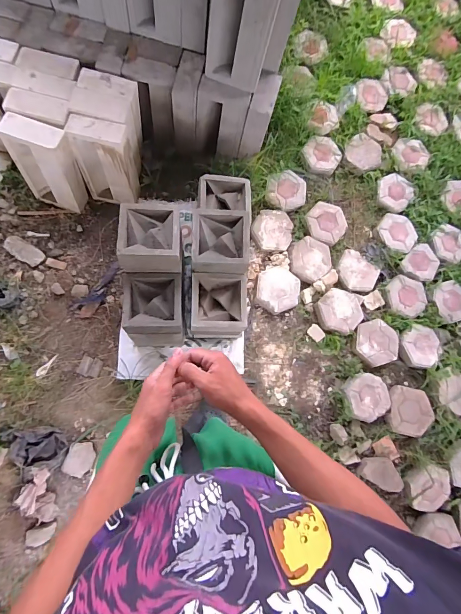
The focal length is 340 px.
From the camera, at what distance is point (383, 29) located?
1.727 metres

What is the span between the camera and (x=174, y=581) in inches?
10.30

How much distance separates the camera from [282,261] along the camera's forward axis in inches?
60.05

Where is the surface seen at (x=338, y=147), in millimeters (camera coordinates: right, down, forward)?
(523, -773, 1630)

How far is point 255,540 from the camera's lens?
0.924ft

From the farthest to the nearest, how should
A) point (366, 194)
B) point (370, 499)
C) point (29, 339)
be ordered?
point (366, 194) > point (29, 339) > point (370, 499)

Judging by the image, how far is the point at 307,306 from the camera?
1.514 metres

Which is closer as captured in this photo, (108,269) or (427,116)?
(108,269)

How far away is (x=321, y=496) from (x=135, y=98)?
54.57 inches

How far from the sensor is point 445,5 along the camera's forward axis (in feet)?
5.710

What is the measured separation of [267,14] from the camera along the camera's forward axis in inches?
39.35

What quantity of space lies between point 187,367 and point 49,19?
1.475 m

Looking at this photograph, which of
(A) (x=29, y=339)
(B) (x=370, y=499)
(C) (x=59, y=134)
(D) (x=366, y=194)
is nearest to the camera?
(B) (x=370, y=499)

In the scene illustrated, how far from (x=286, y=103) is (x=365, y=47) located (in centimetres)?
59.6

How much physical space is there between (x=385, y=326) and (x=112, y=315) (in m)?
1.182

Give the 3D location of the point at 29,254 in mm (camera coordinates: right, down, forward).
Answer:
(-828, -218, 1389)

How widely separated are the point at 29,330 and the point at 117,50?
110.5cm

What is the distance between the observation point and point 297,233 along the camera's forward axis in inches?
60.38

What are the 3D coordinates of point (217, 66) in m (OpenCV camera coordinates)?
(-0.048, -0.864, 1.209)

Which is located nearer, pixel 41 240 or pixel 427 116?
pixel 41 240

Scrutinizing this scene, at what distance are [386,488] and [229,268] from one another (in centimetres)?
111.1

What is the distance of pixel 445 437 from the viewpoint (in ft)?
4.699

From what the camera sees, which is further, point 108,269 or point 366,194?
point 366,194
